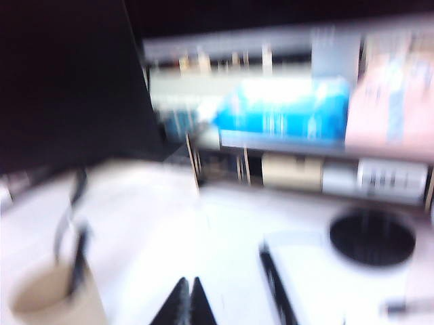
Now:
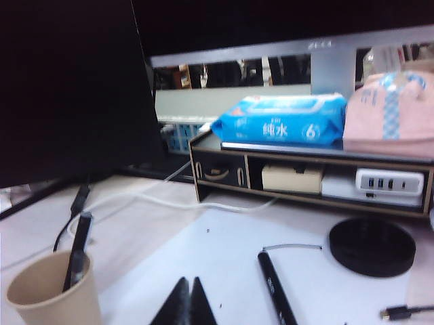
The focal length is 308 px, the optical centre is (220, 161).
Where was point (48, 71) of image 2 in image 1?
[37, 59]
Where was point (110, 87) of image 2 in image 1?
[103, 74]
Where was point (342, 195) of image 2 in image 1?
[342, 190]
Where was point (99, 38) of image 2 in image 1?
[89, 22]
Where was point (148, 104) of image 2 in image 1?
[143, 93]
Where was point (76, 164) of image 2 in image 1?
[72, 153]
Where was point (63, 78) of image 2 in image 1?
[53, 66]
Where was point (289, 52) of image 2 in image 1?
[290, 39]
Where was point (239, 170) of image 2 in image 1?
[239, 163]
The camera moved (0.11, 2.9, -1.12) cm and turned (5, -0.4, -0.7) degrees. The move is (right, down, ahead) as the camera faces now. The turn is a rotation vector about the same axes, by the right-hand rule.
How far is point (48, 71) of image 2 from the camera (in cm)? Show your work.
Same point in image 1: (37, 59)
Lens distortion: small
Corrected for the turn = (37, 59) rotated by (-5, 0.4, 0.7) degrees = (45, 86)
Disparity in y = 86 - 71 = 15 px
Pixels from centre = 86 - 161 = -75 px
Depth = (focal length * move down - pixels from centre * move ahead) / disparity = (308 * 2.9 - (-75) * (-1.12)) / 15 = (893.2 - 84) / 15 = 809.2 / 15 = 53.9 cm
